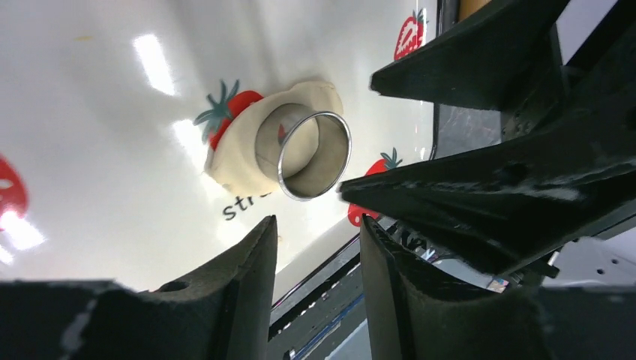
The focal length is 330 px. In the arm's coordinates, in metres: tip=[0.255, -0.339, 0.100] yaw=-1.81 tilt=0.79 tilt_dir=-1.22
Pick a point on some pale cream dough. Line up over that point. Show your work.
Pale cream dough: at (232, 169)
Going straight down, the gripper lands at: (233, 163)
Error right in the image ≈ -0.001 m
Error up in the image ≈ -0.003 m
Image right, in the arm's axes = (cos(yaw), sin(yaw)) = (cos(-1.81), sin(-1.81)) = (-0.237, -0.972)
Image up, in the arm's axes = (-sin(yaw), cos(yaw)) = (0.972, -0.237)
Move = error right · image right + error up · image up = -0.001 · (-0.237, -0.972) + (-0.003) · (0.972, -0.237) = (-0.003, 0.002) m
Goal = tip + move = (0.255, -0.339) + (-0.003, 0.002) = (0.252, -0.337) m
Distance to move = √((-0.003)² + 0.002²) = 0.004 m
Already lined up (within 0.02 m)? 0.004 < 0.02, so yes
